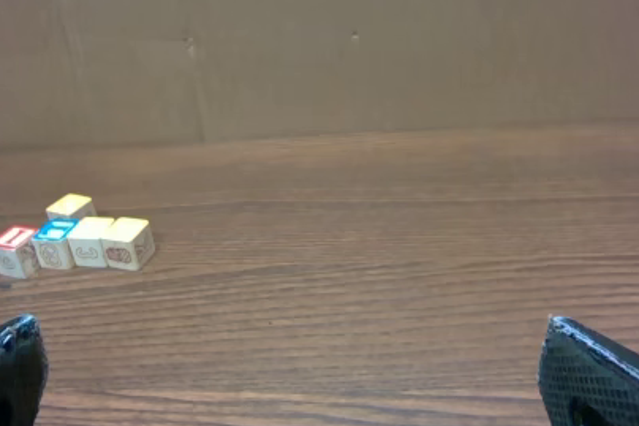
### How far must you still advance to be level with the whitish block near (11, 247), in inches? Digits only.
10.7

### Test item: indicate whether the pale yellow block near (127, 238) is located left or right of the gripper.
left

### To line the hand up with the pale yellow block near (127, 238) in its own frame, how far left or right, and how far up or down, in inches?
5.2 to the left; 6.3 down

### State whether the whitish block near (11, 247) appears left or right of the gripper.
left

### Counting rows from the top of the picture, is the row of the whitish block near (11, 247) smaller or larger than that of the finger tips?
smaller

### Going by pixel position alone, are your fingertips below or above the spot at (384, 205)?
below

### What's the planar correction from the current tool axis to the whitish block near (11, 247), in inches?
8.9 to the left; 6.6 down

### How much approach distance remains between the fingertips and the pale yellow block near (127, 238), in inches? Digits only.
10.8

